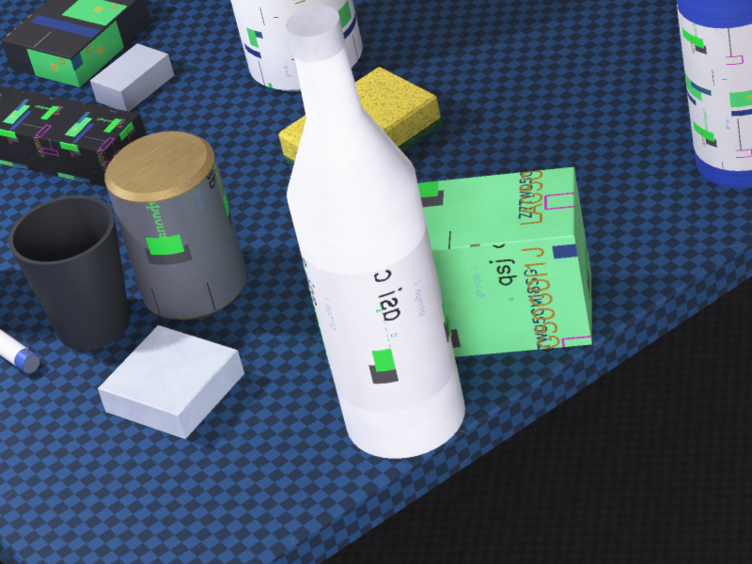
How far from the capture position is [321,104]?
1333mm

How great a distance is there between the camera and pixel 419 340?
142.4 cm

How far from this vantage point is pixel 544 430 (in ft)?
7.904

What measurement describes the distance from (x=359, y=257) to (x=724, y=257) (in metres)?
0.306

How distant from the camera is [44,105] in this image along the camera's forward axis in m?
1.782

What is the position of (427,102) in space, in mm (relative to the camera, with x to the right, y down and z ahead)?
(37, -128, 1713)

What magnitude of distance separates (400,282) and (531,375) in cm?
15.7

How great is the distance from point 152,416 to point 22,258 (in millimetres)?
138

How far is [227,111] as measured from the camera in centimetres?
179.7

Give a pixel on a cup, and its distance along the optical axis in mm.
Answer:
(74, 269), 1554 mm

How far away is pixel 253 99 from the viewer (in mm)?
1803

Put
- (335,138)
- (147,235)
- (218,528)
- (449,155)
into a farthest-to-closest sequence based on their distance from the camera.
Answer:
(449,155) → (147,235) → (218,528) → (335,138)

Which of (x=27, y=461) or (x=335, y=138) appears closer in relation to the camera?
(x=335, y=138)

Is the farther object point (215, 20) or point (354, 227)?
point (215, 20)

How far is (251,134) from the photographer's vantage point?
176.8 centimetres

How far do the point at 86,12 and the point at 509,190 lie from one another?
51.0 centimetres

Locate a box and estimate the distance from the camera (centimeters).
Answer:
[73, 38], 185.9 centimeters

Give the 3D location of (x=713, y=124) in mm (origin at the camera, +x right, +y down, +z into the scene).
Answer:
(225, -105, 1590)

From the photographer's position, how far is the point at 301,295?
5.295ft
